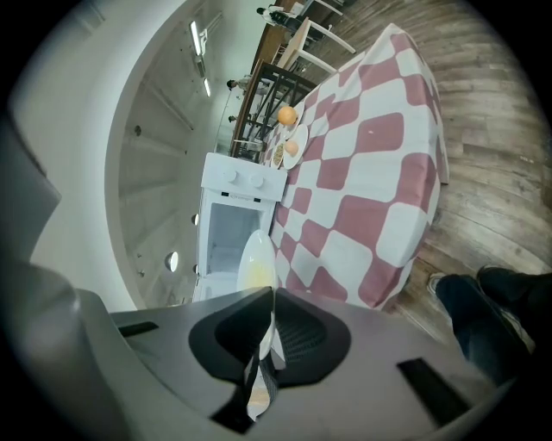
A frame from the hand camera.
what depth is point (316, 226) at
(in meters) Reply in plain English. The range from the camera to point (316, 226) is 0.257 meters.
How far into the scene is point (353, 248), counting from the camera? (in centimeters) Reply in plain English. The distance from the camera to point (353, 248) is 17.1 centimeters.
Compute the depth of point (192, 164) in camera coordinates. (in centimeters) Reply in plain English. Point (192, 164) appears at a camera distance of 423.8 centimeters.
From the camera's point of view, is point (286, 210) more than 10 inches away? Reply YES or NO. YES
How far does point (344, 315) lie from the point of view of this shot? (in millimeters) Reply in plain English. Point (344, 315) is at a depth of 57 millimeters.
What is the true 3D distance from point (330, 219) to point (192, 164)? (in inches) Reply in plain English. The real-world distance between point (330, 219) and point (192, 164) is approximately 220.6 inches.
